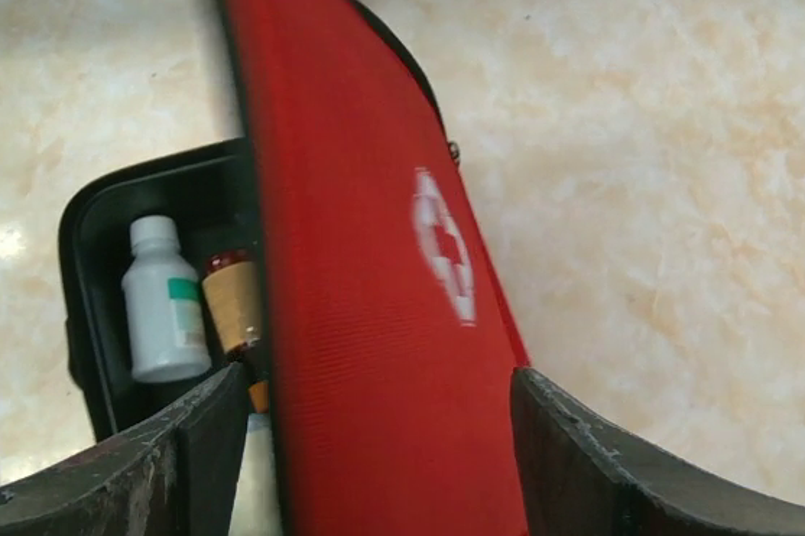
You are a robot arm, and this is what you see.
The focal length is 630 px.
To bring the tool in line with the brown bottle, nudge it left.
Moving straight along its axis, the tool tip reaches the level of the brown bottle after 17 cm.
